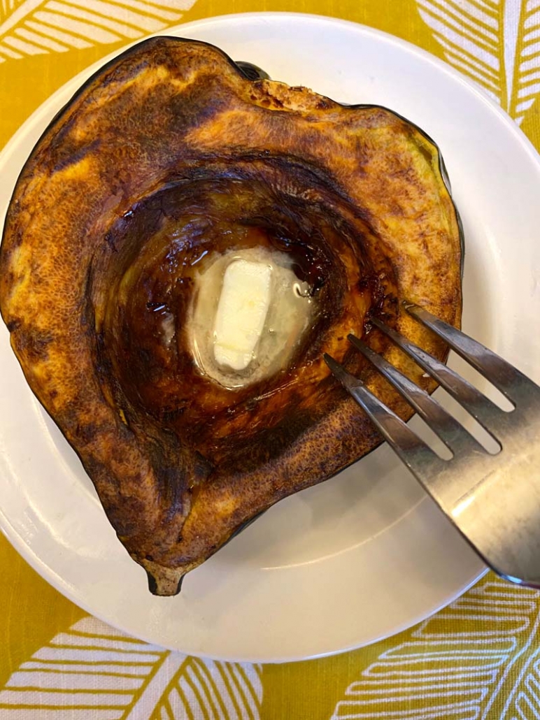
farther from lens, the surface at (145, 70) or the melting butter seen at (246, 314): the melting butter seen at (246, 314)
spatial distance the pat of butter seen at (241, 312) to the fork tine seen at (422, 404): 7cm
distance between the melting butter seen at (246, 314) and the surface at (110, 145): 6cm
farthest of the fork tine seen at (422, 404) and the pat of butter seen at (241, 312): the pat of butter
